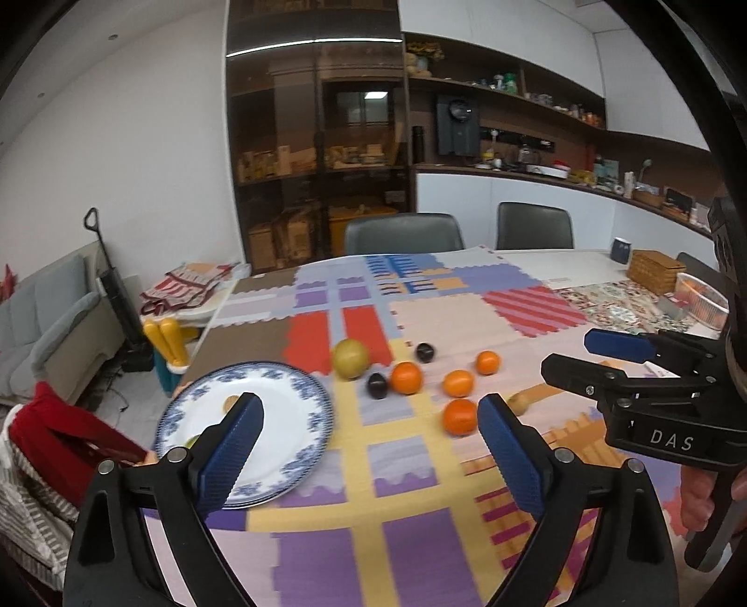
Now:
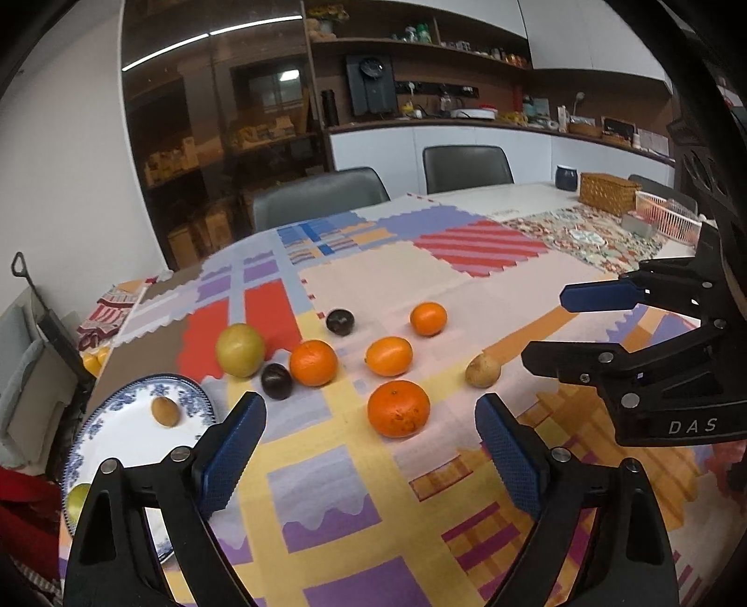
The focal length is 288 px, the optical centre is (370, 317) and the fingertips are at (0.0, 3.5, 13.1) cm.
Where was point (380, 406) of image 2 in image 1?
[448, 414]
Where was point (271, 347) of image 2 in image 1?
[369, 359]
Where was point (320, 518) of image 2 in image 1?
[400, 478]
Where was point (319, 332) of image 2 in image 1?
[408, 356]
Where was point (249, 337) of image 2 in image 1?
[362, 350]
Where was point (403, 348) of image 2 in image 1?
[468, 379]
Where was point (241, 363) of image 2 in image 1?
[354, 368]
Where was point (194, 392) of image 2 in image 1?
[308, 381]
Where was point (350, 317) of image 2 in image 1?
[433, 350]
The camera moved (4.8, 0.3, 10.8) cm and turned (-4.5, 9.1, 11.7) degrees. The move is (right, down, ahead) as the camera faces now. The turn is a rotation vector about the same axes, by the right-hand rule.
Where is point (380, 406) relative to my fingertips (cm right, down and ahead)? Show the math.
Match in image 1: (448, 414)
Lens distortion: too large to triangulate
Depth by eye ≈ 17.2 cm
Right of the camera ≈ 0.6 cm
Down from the camera ≈ 5.5 cm
Offset = (right, down, depth) - fingertips = (0.6, 5.5, 17.2) - (0.0, 3.5, 13.1) = (0.6, 2.0, 4.1) cm
Would the fingertips close on that exact spot? no
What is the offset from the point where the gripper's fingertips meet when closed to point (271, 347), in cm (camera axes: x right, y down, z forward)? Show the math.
Match in image 1: (369, 359)
Lens distortion: too large to triangulate
Depth by eye ≈ 28.4 cm
Right of the camera ≈ -10.3 cm
Down from the camera ≈ 3.0 cm
Offset = (right, down, depth) - fingertips = (-10.3, 3.0, 28.4) - (0.0, 3.5, 13.1) = (-10.3, -0.5, 15.3) cm
Would the fingertips close on that exact spot? no
